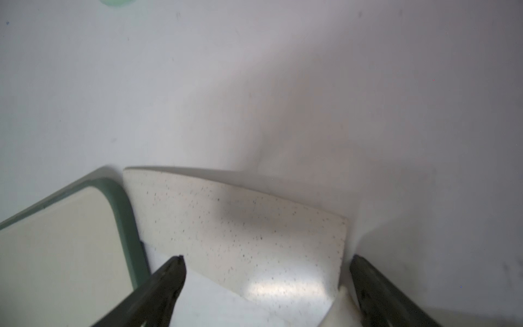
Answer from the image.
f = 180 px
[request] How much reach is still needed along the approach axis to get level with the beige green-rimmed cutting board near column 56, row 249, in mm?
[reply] Approximately 78 mm
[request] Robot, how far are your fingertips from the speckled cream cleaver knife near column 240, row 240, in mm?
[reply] Approximately 29 mm
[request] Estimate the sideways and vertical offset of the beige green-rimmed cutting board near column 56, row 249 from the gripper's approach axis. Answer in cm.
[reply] Left 22.8 cm; down 8.3 cm
